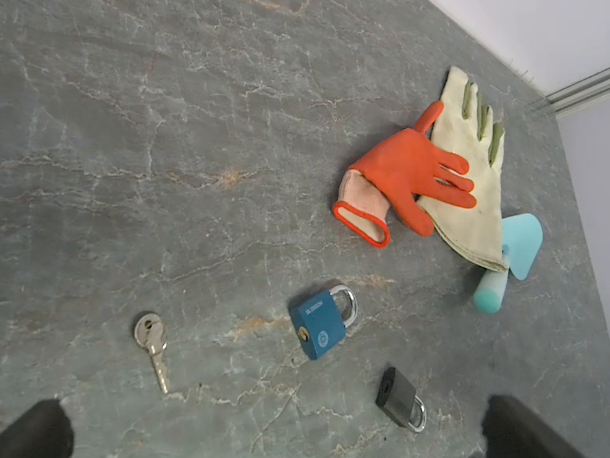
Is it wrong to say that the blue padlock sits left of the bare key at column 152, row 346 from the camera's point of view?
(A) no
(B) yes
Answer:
(B) yes
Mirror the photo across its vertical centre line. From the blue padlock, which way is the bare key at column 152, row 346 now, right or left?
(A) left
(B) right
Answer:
(B) right
